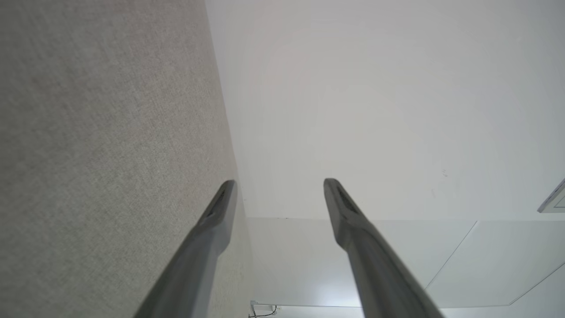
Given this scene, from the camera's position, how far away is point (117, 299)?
0.151 m

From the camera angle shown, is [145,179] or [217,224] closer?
[217,224]

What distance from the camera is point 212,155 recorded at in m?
0.301

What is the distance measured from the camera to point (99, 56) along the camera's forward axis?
0.432 feet

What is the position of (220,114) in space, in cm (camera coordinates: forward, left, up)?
(34.9, 9.8, 6.1)

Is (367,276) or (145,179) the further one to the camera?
(145,179)

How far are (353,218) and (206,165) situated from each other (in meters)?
0.241

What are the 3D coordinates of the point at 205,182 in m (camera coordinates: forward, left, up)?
(0.277, 0.096, -0.038)

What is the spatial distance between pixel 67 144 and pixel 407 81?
0.487m

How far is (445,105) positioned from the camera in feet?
1.446

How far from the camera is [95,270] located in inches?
5.30

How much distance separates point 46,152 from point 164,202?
10.3cm

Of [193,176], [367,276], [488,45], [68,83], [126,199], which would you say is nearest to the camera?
[367,276]

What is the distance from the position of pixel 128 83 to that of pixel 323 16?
0.337 metres

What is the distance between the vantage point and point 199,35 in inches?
10.89

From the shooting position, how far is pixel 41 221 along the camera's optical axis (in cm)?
10.4

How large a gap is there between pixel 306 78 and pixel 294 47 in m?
0.061

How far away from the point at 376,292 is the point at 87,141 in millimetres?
163

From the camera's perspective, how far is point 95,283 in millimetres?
134

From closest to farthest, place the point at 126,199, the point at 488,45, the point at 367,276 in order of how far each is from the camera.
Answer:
1. the point at 367,276
2. the point at 126,199
3. the point at 488,45

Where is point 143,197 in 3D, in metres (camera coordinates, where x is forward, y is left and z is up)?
(0.172, 0.110, -0.036)

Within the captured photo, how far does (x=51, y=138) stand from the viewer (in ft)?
0.354
